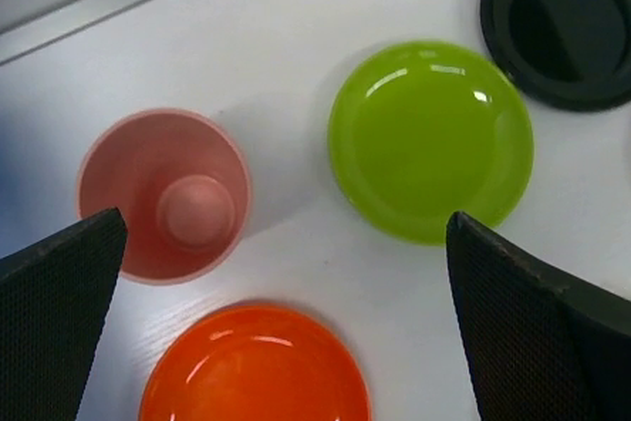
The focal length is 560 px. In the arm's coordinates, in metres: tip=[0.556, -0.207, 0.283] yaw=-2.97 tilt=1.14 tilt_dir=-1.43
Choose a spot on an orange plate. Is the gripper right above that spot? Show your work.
Orange plate: pixel (255, 407)
Where the gripper would land: (271, 271)
Error right in the image: about -0.009 m
Error up in the image: about -0.089 m
Image right, in the arm's axes = (cos(yaw), sin(yaw)) = (cos(-2.97), sin(-2.97)) = (-0.985, -0.171)
Image up, in the arm's axes = (-sin(yaw), cos(yaw)) = (0.171, -0.985)
Move = error right * image right + error up * image up = -0.009 * (-0.985, -0.171) + (-0.089) * (0.171, -0.985) = (-0.006, 0.089) m
Target = tip + move = (0.556, -0.207) + (-0.006, 0.089) = (0.550, -0.118) m
Length of the move = sqrt((-0.006)^2 + 0.089^2) = 0.089 m
Lined up (within 0.02 m)? 0.089 >= 0.02, so no
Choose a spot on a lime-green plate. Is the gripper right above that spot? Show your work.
Lime-green plate: pixel (432, 141)
Where the gripper would land: (271, 271)
Error right in the image: about 0.117 m
Error up in the image: about 0.094 m
Image right, in the arm's axes = (cos(yaw), sin(yaw)) = (cos(-2.97), sin(-2.97)) = (-0.985, -0.171)
Image up, in the arm's axes = (-sin(yaw), cos(yaw)) = (0.171, -0.985)
Move = error right * image right + error up * image up = 0.117 * (-0.985, -0.171) + 0.094 * (0.171, -0.985) = (-0.099, -0.113) m
Target = tip + move = (0.556, -0.207) + (-0.099, -0.113) = (0.457, -0.320) m
Length of the move = sqrt((-0.099)^2 + (-0.113)^2) = 0.150 m
Lined up (within 0.02 m)? 0.150 >= 0.02, so no
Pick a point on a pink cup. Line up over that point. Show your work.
Pink cup: pixel (164, 165)
Where the gripper would land: (271, 271)
Error right in the image: about -0.070 m
Error up in the image: about 0.064 m
Image right, in the arm's axes = (cos(yaw), sin(yaw)) = (cos(-2.97), sin(-2.97)) = (-0.985, -0.171)
Image up, in the arm's axes = (-sin(yaw), cos(yaw)) = (0.171, -0.985)
Move = error right * image right + error up * image up = -0.070 * (-0.985, -0.171) + 0.064 * (0.171, -0.985) = (0.080, -0.051) m
Target = tip + move = (0.556, -0.207) + (0.080, -0.051) = (0.636, -0.258) m
Length of the move = sqrt(0.080^2 + (-0.051)^2) = 0.095 m
Lined up before the move (within 0.02 m)? 0.095 >= 0.02, so no
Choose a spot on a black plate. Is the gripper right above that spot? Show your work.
Black plate: pixel (574, 16)
Where the gripper would land: (271, 271)
Error right in the image: about 0.235 m
Error up in the image: about 0.199 m
Image right, in the arm's axes = (cos(yaw), sin(yaw)) = (cos(-2.97), sin(-2.97)) = (-0.985, -0.171)
Image up, in the arm's axes = (-sin(yaw), cos(yaw)) = (0.171, -0.985)
Move = error right * image right + error up * image up = 0.235 * (-0.985, -0.171) + 0.199 * (0.171, -0.985) = (-0.197, -0.236) m
Target = tip + move = (0.556, -0.207) + (-0.197, -0.236) = (0.359, -0.443) m
Length of the move = sqrt((-0.197)^2 + (-0.236)^2) = 0.307 m
Lined up (within 0.02 m)? 0.307 >= 0.02, so no
